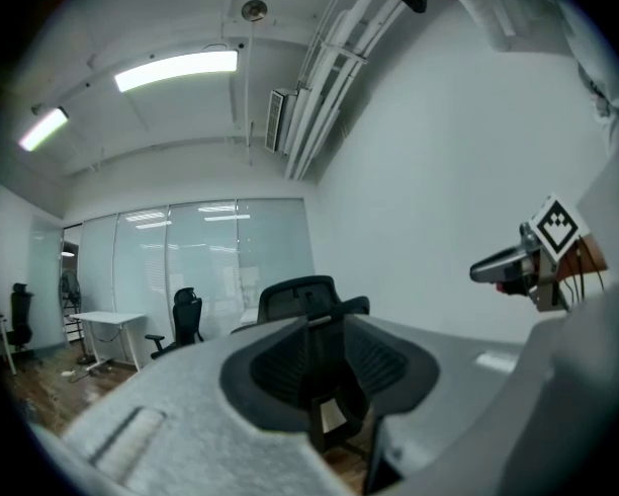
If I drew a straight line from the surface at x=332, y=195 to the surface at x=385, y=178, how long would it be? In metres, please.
My estimate is 1.01m.

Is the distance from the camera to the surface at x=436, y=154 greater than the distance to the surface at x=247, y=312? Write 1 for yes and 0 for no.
0

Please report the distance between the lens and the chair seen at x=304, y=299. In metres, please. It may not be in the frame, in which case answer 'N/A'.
I'd estimate 0.46m.

